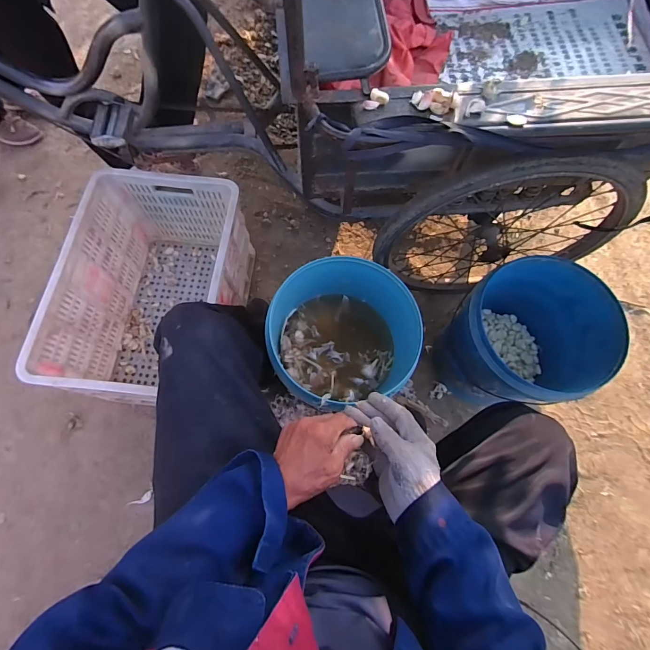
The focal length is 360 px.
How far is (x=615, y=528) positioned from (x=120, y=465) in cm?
130.3

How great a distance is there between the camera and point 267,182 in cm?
116.7

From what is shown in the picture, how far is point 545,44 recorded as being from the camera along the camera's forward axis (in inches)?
33.07

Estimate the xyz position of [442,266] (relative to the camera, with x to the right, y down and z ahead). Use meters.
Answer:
(0.358, -0.179, 1.094)

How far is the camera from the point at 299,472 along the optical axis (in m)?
0.411

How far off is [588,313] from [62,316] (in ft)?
3.790

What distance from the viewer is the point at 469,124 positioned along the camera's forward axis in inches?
20.32

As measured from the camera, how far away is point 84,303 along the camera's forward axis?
84.9cm

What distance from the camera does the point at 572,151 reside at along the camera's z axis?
561 mm

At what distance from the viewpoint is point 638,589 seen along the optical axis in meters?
0.907

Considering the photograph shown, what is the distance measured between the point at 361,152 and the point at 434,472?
1.457 ft

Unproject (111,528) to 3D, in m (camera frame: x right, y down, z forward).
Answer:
(-0.532, 0.507, 0.906)

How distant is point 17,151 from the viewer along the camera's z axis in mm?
1259

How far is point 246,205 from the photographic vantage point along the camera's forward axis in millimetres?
1163

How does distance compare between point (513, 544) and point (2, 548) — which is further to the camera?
point (2, 548)

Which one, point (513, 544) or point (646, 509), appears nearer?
point (513, 544)

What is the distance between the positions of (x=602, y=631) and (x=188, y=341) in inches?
46.80

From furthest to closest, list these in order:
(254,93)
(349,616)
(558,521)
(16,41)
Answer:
(254,93), (16,41), (558,521), (349,616)

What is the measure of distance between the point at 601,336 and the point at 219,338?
779 mm

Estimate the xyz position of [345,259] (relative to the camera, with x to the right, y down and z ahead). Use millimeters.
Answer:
(43, -136, 737)

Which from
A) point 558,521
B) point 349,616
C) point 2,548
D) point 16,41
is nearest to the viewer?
point 349,616

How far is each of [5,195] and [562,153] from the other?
1.591 meters

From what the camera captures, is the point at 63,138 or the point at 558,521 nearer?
the point at 558,521
